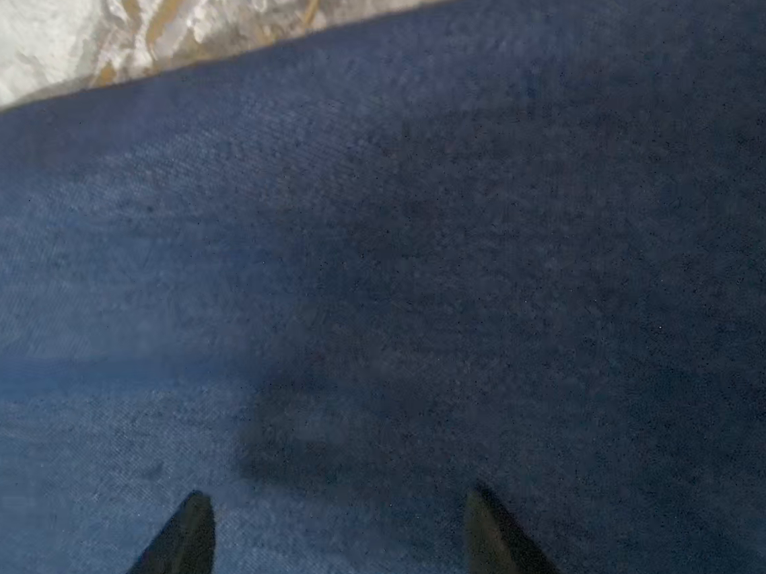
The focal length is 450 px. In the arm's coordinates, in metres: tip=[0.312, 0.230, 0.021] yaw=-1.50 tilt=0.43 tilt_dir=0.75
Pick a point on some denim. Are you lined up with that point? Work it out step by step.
Denim: pixel (587, 241)
Where the gripper would land: (356, 493)
Error right in the picture ≈ 0.045 m
Error up in the picture ≈ 0.055 m
Picture right, in the arm's axes = (cos(yaw), sin(yaw)) = (cos(-1.50), sin(-1.50)) = (0.071, -0.997)
Picture up, in the arm's axes = (-sin(yaw), cos(yaw)) = (0.997, 0.071)
Move = error right × picture right + error up × picture up = 0.045 × (0.071, -0.997) + 0.055 × (0.997, 0.071) = (0.058, -0.041) m
Goal = tip + move = (0.312, 0.230) + (0.058, -0.041) = (0.370, 0.189) m
Distance to move = √(0.058² + (-0.041)²) = 0.071 m
Lined up (within 0.02 m)? 0.071 ≥ 0.02, so no
